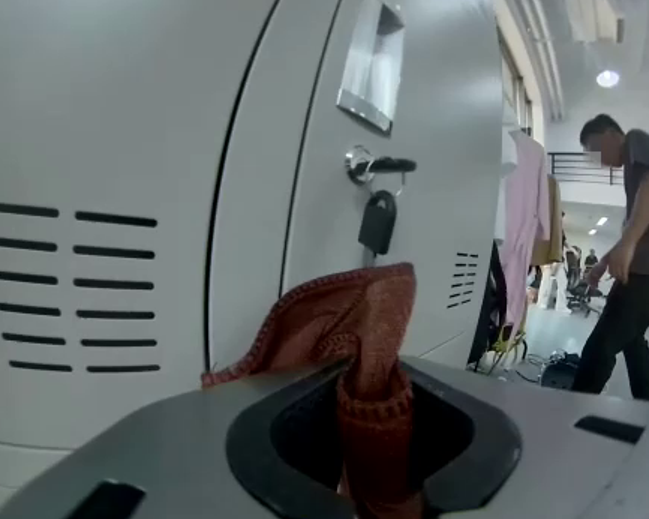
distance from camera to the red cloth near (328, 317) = 10.2 cm
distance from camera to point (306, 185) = 10.1 cm
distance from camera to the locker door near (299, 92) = 8.9 cm
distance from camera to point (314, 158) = 10.0 cm
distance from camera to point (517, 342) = 115.1 cm
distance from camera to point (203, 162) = 7.7 cm
